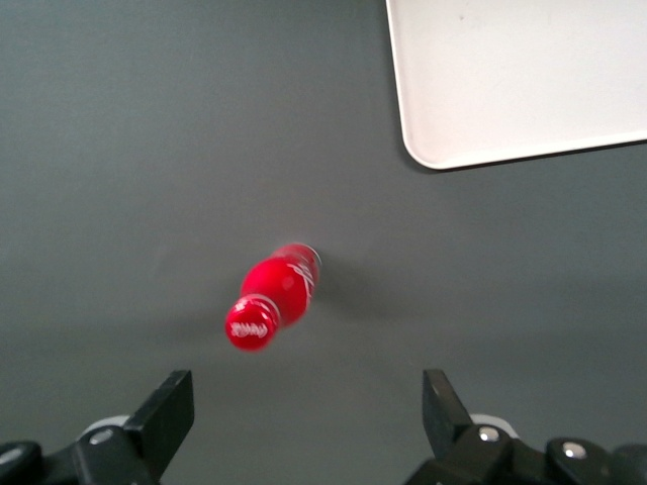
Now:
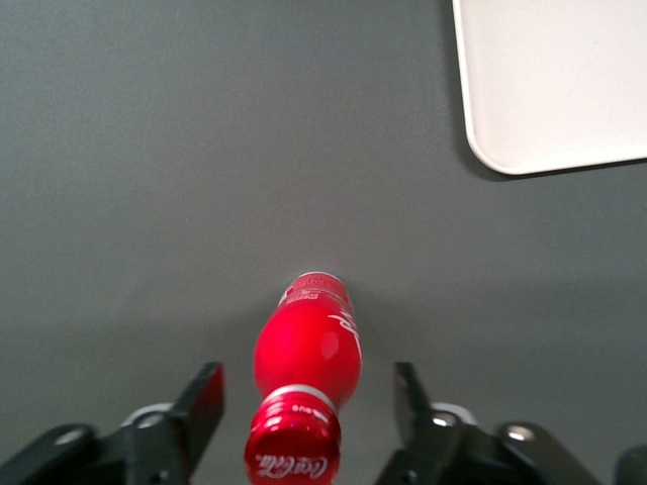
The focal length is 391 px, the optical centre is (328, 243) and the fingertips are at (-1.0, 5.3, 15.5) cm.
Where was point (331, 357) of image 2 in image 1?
[287, 288]
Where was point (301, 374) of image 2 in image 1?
[261, 293]
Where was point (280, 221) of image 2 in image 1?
[269, 206]
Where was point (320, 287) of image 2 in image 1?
[293, 251]
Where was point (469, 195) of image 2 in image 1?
[406, 184]
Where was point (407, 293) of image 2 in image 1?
[364, 260]
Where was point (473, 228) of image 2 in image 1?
[410, 210]
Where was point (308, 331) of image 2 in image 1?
[275, 272]
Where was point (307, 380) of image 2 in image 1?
[264, 295]
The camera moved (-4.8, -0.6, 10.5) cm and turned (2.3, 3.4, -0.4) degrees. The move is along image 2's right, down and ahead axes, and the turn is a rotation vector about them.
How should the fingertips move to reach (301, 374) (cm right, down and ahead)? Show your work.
Match in image 1: (261, 293)
Lens distortion: small
Corrected for the turn = (261, 293) rotated by (-2.3, -3.4, 0.4) degrees = (236, 309)
Parallax in x = 236 - 301 = -65 px
Pixels from centre = 236 - 328 = -92 px
Depth = (focal length · move right - pixels from centre · move ahead) / parallax = (391 · (-4.8) - (-92) · 10.5) / (-65) = (-1876.8 - (-966)) / (-65) = -910.8 / (-65) = 14.0 cm
Right of the camera = (x - centre x) · depth / focal length = (301 - 328) · 14.0 / 391 = -1.0 cm
Down from the camera = (y - centre y) · depth / focal length = (374 - 243) · 14.0 / 391 = 4.7 cm
From the fingertips = (right, down, depth) - fingertips = (-1.0, 4.7, 14.0) - (-1.0, 5.3, 15.5) = (0.0, -0.6, -1.5) cm
Between the fingers? yes
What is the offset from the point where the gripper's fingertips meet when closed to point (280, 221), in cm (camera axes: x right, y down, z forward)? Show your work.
Match in image 1: (269, 206)
Lens distortion: small
Corrected for the turn = (269, 206) rotated by (-2.3, -3.4, 0.4) degrees = (245, 221)
Parallax in x = 245 - 280 = -35 px
Pixels from centre = 245 - 328 = -83 px
Depth = (focal length · move right - pixels from centre · move ahead) / parallax = (391 · (-4.8) - (-83) · 10.5) / (-35) = (-1876.8 - (-871.5)) / (-35) = -1005.3 / (-35) = 28.7 cm
Right of the camera = (x - centre x) · depth / focal length = (280 - 328) · 28.7 / 391 = -3.5 cm
Down from the camera = (y - centre y) · depth / focal length = (221 - 243) · 28.7 / 391 = -1.6 cm
From the fingertips = (right, down, depth) - fingertips = (-3.5, -1.6, 28.7) - (-1.0, 5.3, 15.5) = (-2.5, -6.9, 13.2) cm
Between the fingers? no
